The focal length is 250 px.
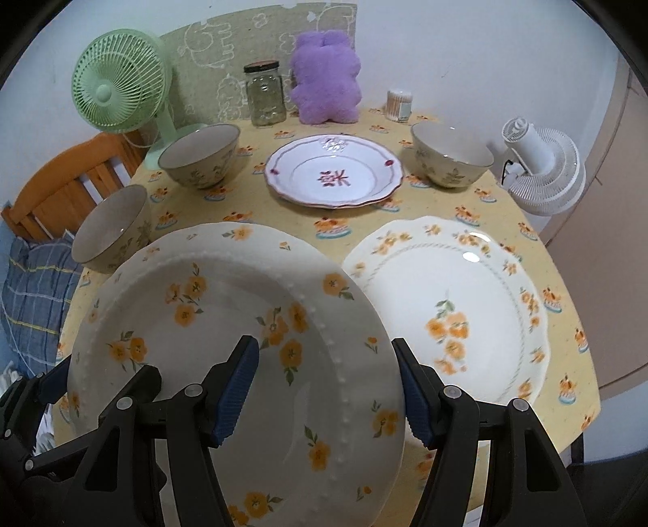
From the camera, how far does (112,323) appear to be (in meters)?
0.12

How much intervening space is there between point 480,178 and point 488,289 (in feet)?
0.80

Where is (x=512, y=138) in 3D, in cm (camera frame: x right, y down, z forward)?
(47.3, -34.6, 40.9)

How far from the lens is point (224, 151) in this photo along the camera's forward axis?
27.1 centimetres

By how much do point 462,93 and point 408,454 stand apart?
2.486 ft

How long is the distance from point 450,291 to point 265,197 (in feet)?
0.81

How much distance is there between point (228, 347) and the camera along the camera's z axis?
0.13m

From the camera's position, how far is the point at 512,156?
45.9cm

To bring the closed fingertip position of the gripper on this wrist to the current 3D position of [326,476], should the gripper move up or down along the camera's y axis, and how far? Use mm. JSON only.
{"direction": "down", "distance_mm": 41}

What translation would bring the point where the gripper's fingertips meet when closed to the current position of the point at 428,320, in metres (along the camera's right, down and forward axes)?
(0.093, 0.001, 0.076)

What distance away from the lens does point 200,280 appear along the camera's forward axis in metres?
0.13

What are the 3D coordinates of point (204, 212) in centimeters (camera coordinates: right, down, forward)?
(-15.8, -8.8, 30.0)

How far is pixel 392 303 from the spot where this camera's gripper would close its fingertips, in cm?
10.5

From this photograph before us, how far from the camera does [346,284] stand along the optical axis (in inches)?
4.43

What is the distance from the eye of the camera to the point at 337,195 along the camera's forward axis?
299 millimetres

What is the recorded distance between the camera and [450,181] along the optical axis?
281 millimetres

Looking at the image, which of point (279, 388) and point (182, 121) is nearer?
point (279, 388)

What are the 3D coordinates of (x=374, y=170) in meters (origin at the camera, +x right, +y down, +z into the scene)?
(0.073, -0.149, 0.321)

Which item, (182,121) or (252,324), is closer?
(252,324)

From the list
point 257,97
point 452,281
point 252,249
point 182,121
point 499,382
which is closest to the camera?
point 252,249

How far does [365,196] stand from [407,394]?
0.26 m

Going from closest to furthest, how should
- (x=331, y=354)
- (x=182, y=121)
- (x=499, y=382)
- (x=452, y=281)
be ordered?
(x=331, y=354)
(x=499, y=382)
(x=452, y=281)
(x=182, y=121)

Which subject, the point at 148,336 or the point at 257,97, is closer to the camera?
the point at 148,336

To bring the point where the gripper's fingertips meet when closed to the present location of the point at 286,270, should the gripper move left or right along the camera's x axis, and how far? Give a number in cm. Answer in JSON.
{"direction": "left", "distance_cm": 1.8}

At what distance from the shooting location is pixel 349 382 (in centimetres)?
9.1

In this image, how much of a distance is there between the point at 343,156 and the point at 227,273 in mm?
292

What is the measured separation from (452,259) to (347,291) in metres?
0.17
